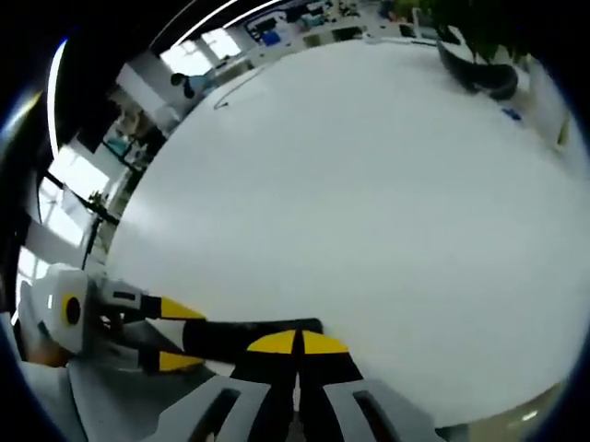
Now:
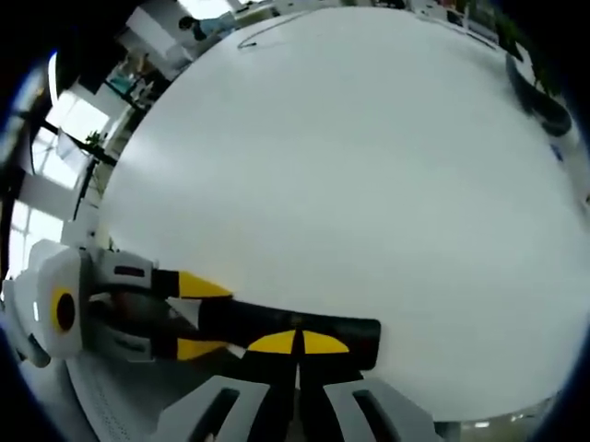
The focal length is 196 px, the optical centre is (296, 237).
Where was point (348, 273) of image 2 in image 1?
[292, 287]
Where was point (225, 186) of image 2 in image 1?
[202, 234]
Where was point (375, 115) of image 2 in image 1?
[313, 150]
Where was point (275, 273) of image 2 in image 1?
[237, 297]
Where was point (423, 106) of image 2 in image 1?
[357, 127]
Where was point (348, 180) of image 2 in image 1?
[289, 211]
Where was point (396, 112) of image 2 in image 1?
[332, 142]
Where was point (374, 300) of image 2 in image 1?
[319, 308]
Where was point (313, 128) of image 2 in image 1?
[265, 175]
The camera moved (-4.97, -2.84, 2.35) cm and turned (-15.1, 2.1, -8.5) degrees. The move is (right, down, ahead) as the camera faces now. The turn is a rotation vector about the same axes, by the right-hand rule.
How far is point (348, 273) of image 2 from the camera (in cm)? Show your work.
Same point in image 1: (292, 287)
Lens distortion: small
Without the rotation = (292, 287) rotated by (15.1, -2.1, 8.5) degrees = (282, 233)
Parallax in x = 282 - 348 = -66 px
Pixels from centre = 282 - 296 = -14 px
Depth = (focal length · move right - pixels from centre · move ahead) / parallax = (196 · (-4.97) - (-14) · 2.35) / (-66) = (-974.12 - (-32.9)) / (-66) = -941.22 / (-66) = 14.3 cm
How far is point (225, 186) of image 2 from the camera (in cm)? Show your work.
Same point in image 1: (202, 234)
Lens distortion: too large to triangulate
Estimated depth ≈ 19.9 cm
